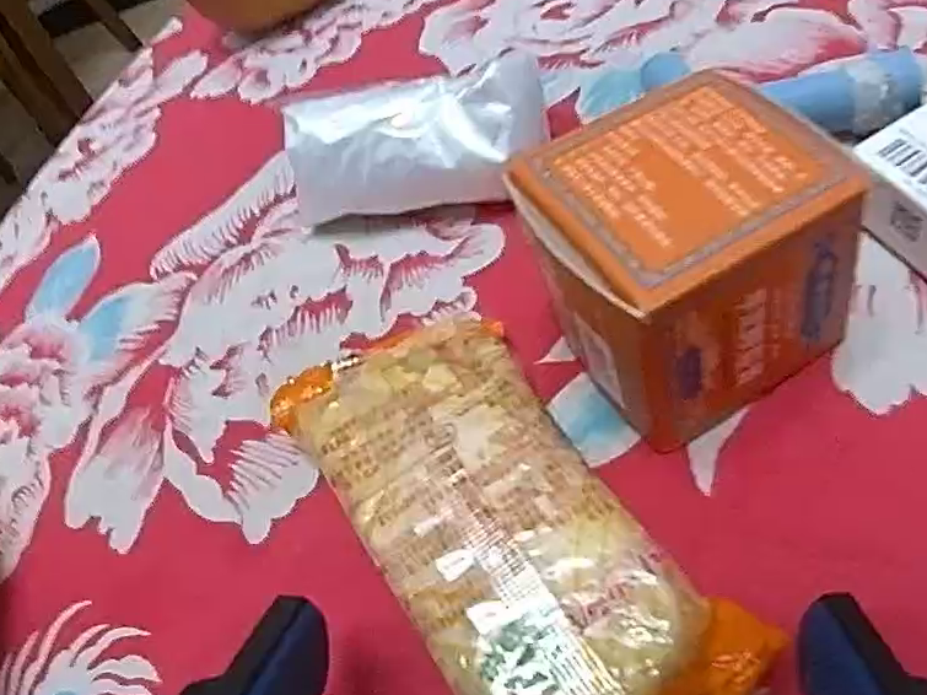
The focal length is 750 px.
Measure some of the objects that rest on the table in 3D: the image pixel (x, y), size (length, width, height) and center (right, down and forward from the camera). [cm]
- orange box: [696, 241]; [5.3, 4.4, 4.5]; [4.1, -1.4, 13.3] cm

